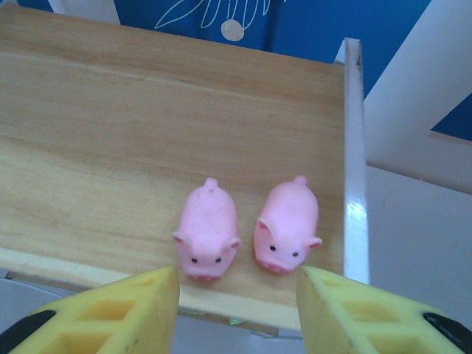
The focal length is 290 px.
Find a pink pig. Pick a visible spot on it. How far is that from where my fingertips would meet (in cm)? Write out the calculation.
Where the fingertips would meet: at (238, 280), depth ~ 9.4 cm
Pink pig: at (285, 239), depth ~ 13.8 cm
Ahead = object depth - fingertip depth = 13.8 - 9.4 = 4.4 cm
Right of the fingertips ~ 2.3 cm
Down from the fingertips ~ -0.4 cm
Distance = sqrt(ahead**2 + right**2 + down**2) = sqrt(4.4**2 + 2.3**2 + (-0.4)**2) = 5.0 cm
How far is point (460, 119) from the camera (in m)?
0.445
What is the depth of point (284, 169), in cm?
18.5
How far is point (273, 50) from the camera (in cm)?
43.5
